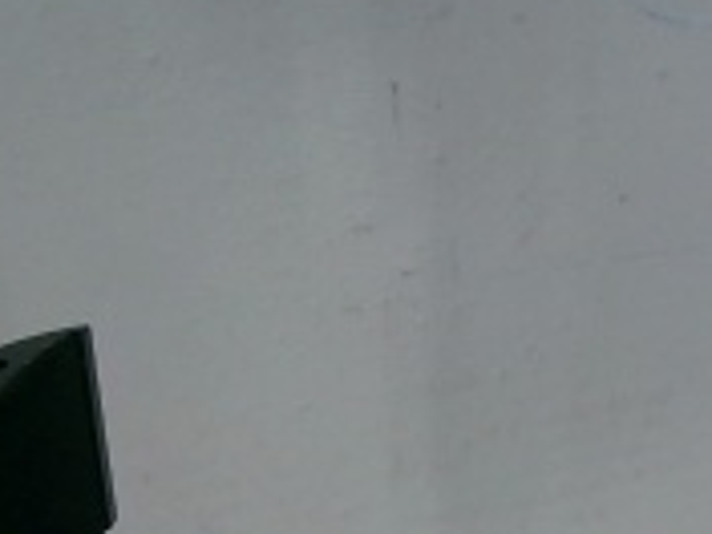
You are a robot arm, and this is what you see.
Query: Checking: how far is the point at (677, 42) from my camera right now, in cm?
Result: Roughly 27 cm from the viewpoint.
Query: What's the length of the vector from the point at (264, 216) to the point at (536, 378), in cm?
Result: About 11 cm.
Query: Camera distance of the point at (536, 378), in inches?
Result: It's about 12 in away.
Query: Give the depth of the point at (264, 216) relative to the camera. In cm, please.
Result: About 28 cm.
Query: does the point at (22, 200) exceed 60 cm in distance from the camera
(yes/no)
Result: no
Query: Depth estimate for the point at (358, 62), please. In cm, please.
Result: It's 27 cm away.
